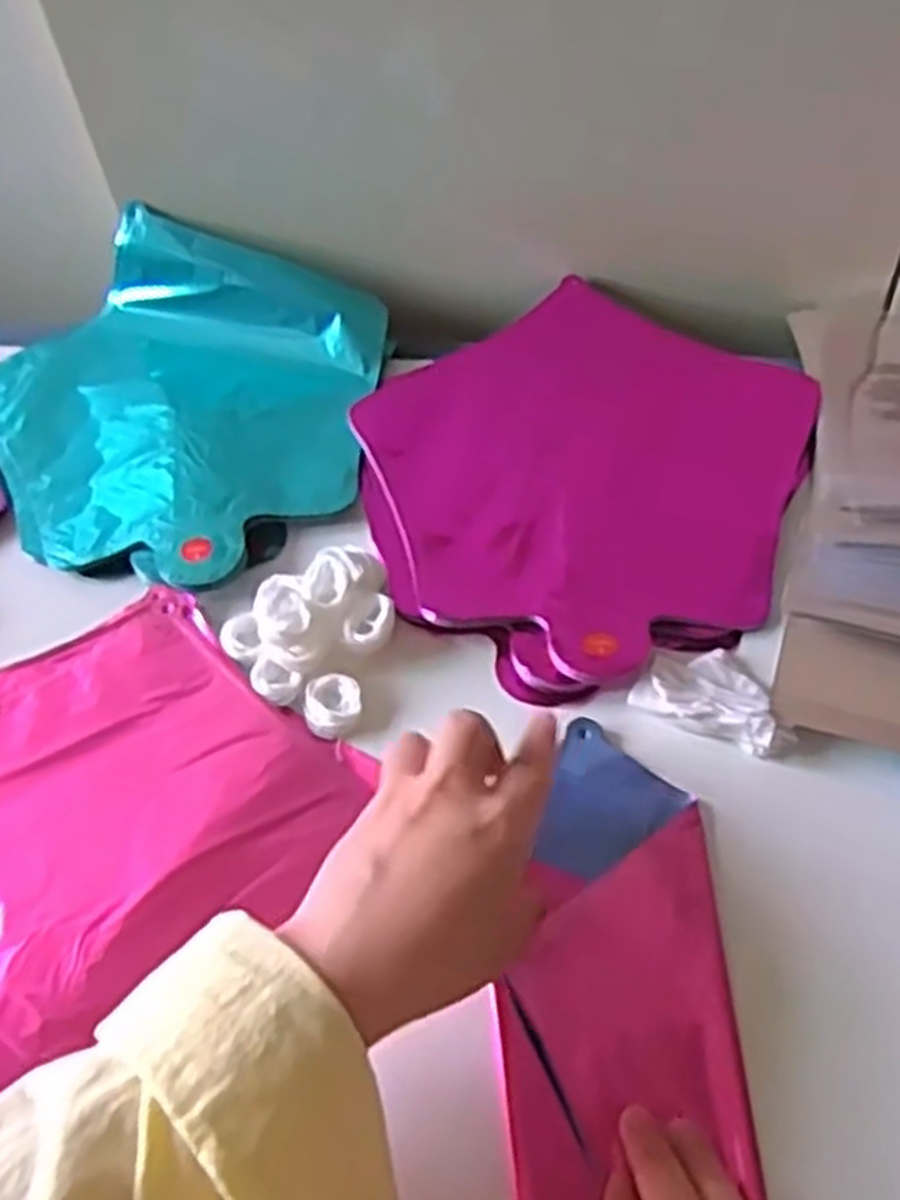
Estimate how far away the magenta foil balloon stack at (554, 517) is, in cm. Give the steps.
Endpoints: (350, 414), (818, 414)
Actual size ≈ 24.0 cm
Size in the image = 818 - 350 = 468 px
Focal length ≈ 1030 px
Distance from the camera = focal length · actual size / size in the image = 1030 · 24.0 / 468 = 52.8 cm
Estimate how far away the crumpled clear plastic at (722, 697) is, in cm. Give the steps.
Endpoints: (638, 679), (796, 739)
Actual size ≈ 7.2 cm
Size in the image = √((796 - 638)² + (739 - 679)²) = 169 px
Distance from the camera = focal length · actual size / size in the image = 1030 · 7.2 / 169 = 43.9 cm
